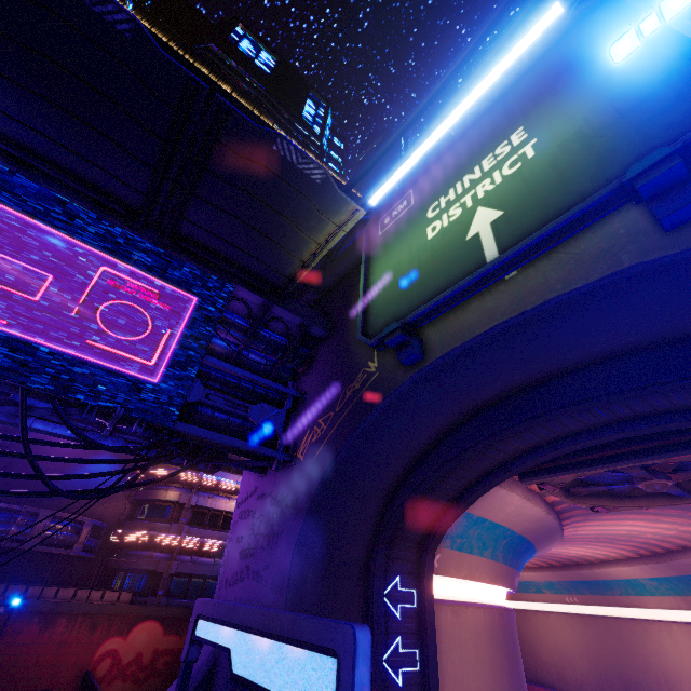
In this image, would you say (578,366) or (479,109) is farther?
(479,109)

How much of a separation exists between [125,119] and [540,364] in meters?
10.6

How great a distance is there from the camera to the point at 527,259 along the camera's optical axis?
20.3 feet

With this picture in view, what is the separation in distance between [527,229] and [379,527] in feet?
29.0

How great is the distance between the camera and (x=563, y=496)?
38.8ft

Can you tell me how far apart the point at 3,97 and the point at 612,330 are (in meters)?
13.4

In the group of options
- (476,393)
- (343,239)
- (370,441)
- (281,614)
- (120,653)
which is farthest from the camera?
(120,653)

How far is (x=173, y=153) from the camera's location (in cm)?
817

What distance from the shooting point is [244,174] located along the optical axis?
845 cm

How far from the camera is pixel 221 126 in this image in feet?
24.9

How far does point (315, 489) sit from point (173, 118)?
9452mm

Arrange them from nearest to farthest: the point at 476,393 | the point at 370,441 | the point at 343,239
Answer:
the point at 476,393 → the point at 370,441 → the point at 343,239

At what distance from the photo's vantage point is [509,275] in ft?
22.9

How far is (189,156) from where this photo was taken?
202 ft

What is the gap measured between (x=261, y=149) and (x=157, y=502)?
98.1 ft

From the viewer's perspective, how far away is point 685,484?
11.5 meters

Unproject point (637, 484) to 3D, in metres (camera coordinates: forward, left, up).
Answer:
(10.41, -8.80, -4.18)

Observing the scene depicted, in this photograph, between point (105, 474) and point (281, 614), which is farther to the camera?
point (105, 474)

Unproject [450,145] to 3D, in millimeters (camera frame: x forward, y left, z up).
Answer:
(9836, -2997, 5702)

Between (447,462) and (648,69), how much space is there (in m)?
8.80

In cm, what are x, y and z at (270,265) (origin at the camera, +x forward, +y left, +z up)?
(1070, 232, 249)

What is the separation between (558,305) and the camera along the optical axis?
6086 millimetres

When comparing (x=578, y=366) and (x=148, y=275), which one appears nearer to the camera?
(x=578, y=366)
